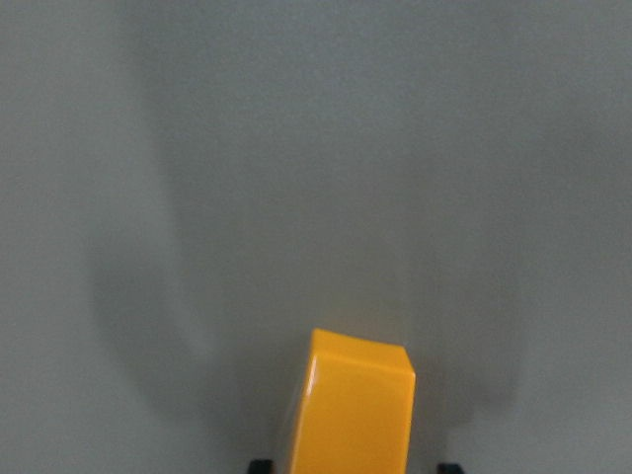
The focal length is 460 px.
Operator: Work out how far the point at (x=513, y=92) is from the camera's viewpoint. Use a full sentence.
Robot: The picture puts the point at (x=513, y=92) at a depth of 13.9 cm.
Operator: distance camera the point at (x=292, y=75)
Use a full sentence.
Robot: In camera coordinates, the point at (x=292, y=75) has a depth of 13.9 cm.
Operator: Check whether the distance from the camera to the point at (x=489, y=84) exceeds 20 cm.
Robot: No.
Operator: Please give distance of the point at (x=369, y=135) from the point at (x=292, y=75). Use a full sentence.
Robot: The Euclidean distance from the point at (x=369, y=135) to the point at (x=292, y=75) measures 3.0 cm.
Operator: How much distance lies between the point at (x=455, y=248) and the point at (x=436, y=53), point to point? Use a full sentence.
Robot: Taking depth into account, the point at (x=455, y=248) and the point at (x=436, y=53) are 6.0 cm apart.
Operator: depth of the point at (x=516, y=380)
Use a full sentence.
Robot: The camera is separated from the point at (x=516, y=380) by 15.4 cm.
Operator: Could you work out the distance between the point at (x=489, y=84) and the point at (x=516, y=380)? Use a full sentence.
Robot: The point at (x=489, y=84) and the point at (x=516, y=380) are 9.7 cm apart.
